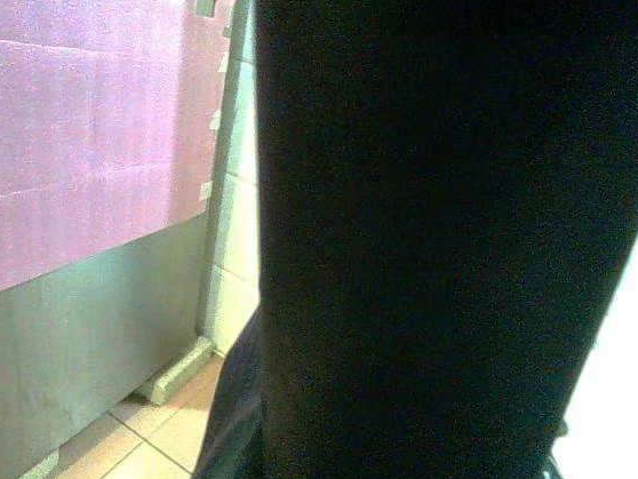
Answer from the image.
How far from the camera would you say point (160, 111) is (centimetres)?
69 cm
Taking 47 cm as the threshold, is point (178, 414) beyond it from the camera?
yes
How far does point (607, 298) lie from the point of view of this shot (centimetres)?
7 cm
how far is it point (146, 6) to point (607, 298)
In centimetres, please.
67 cm
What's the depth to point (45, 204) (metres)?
0.57 m
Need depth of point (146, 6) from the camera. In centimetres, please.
60 cm
